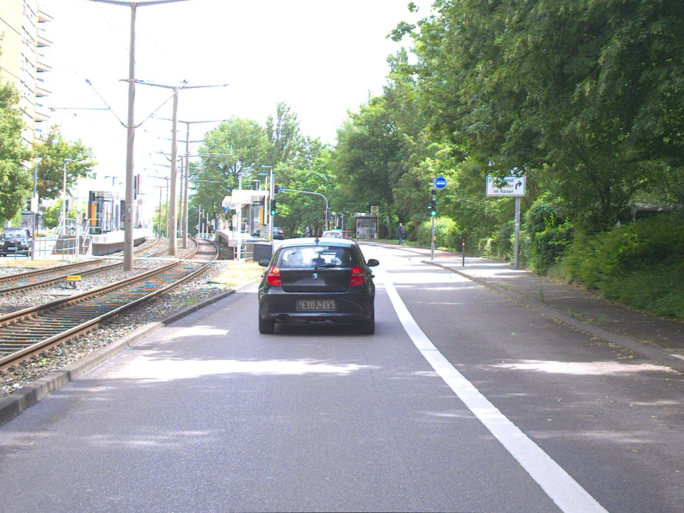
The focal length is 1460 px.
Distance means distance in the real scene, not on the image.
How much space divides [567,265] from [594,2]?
84.4 ft

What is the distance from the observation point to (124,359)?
56.4ft

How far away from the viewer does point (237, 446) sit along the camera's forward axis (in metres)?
10.4

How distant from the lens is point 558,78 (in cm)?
2418

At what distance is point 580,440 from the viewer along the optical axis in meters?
10.9

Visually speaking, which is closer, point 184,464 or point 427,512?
point 427,512

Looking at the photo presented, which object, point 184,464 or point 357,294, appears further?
point 357,294

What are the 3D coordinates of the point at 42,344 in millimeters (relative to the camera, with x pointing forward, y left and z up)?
(20145, 4117, -1207)

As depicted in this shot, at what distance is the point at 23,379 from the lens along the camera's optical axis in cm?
1495

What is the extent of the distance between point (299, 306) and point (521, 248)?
45.8 m

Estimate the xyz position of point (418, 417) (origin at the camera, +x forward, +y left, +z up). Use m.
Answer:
(12.37, -0.64, -1.35)

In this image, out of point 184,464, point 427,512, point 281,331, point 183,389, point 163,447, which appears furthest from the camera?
point 281,331

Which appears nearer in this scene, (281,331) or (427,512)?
(427,512)

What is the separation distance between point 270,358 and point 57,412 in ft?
18.1

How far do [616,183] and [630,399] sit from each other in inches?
902

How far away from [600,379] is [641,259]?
54.6 ft

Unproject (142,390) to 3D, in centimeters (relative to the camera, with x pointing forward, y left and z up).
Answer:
(1398, 191, -126)

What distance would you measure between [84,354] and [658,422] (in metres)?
7.73

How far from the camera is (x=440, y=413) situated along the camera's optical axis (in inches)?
485

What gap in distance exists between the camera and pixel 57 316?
26.0 m

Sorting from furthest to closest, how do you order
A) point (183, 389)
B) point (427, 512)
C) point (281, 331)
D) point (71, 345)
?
point (281, 331) > point (71, 345) > point (183, 389) > point (427, 512)

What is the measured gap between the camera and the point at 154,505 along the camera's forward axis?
8.19 m

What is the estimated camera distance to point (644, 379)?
614 inches
